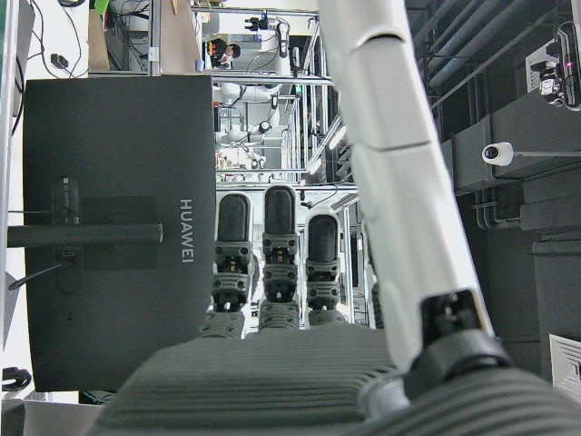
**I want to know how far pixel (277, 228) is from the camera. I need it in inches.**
8.8 inches

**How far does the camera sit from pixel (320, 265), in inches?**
8.7 inches

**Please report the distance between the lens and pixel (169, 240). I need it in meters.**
0.708 meters

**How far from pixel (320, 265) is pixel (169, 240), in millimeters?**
535 millimeters

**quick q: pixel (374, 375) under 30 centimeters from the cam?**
yes

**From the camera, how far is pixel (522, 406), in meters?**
0.072 meters

